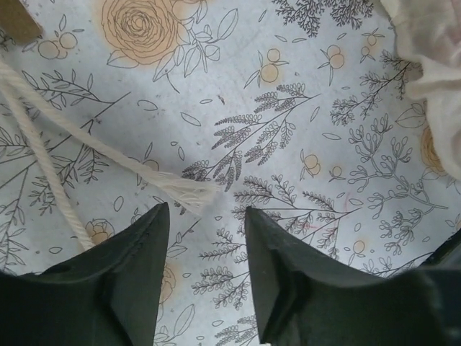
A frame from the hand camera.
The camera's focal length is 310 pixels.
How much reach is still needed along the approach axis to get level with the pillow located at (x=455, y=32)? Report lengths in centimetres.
~9.7 cm
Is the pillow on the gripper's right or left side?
Right
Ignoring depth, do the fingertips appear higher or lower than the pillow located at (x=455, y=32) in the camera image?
Lower
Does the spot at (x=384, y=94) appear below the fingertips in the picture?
No
